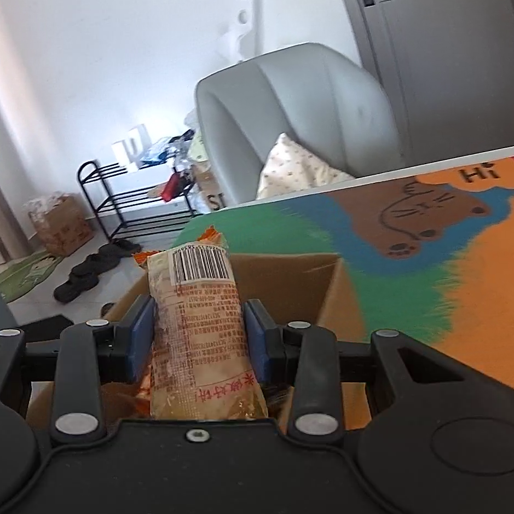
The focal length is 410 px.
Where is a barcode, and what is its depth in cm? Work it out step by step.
Location: (193, 263)
Opposite edges: (169, 266), (227, 260)
Size in pixels = sqrt((227 - 169)**2 + (266 - 260)**2) = 58 px
True size ~ 2.1 cm
Distance = focal length * true size / size in pixels = 410 * 2.1 / 58 = 14.8 cm
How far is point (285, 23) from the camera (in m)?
1.729
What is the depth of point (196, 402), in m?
0.107
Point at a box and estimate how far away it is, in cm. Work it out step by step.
Location: (63, 229)
Opposite edges: (51, 204), (73, 251)
Size in pixels = sqrt((73 - 51)**2 + (251 - 204)**2) = 52 px
True size ~ 33.2 cm
Distance = focal length * true size / size in pixels = 410 * 33.2 / 52 = 261.8 cm
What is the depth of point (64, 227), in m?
2.498
